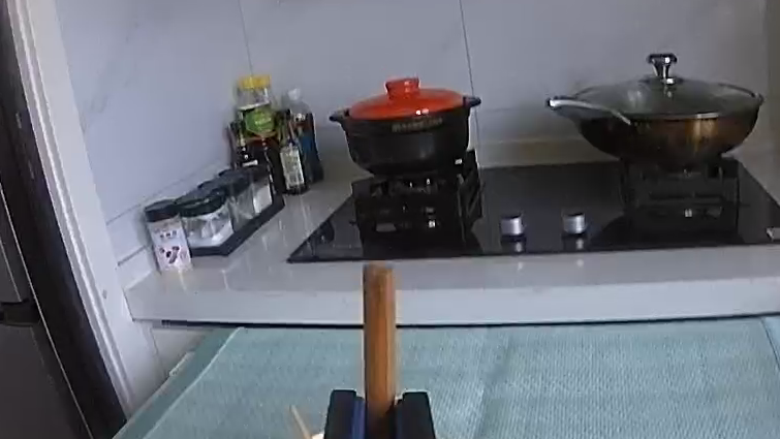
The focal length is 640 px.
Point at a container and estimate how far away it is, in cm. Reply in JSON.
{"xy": [164, 221], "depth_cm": 94.7}
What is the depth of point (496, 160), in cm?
129.3
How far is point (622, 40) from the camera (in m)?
1.13
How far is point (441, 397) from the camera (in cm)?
66.6
